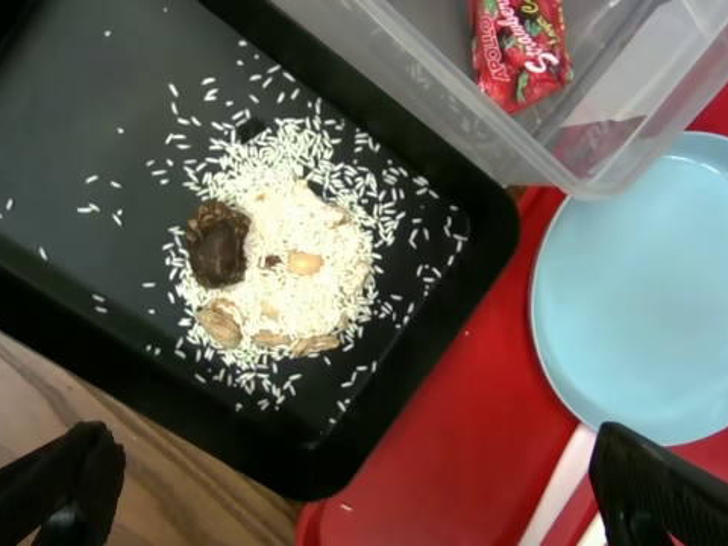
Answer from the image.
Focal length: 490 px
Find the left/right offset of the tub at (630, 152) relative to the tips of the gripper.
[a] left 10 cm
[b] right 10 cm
b
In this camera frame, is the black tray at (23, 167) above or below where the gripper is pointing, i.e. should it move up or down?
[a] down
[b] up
b
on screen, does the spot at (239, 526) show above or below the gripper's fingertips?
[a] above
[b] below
b
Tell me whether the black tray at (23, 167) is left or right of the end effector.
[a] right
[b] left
b
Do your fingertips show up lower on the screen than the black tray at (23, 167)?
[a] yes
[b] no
a
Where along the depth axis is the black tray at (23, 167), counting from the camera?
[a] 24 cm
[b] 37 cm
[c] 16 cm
a
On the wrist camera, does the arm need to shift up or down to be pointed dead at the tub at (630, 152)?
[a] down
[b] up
b
